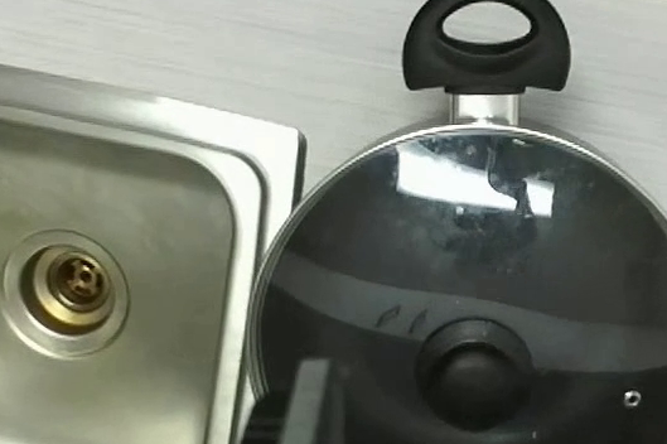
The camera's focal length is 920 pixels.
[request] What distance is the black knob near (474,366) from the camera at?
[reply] 44.9 centimeters
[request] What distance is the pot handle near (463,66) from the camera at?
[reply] 45.6 centimeters
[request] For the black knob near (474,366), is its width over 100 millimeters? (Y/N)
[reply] N
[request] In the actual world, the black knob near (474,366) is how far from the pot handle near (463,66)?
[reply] 14.8 centimeters
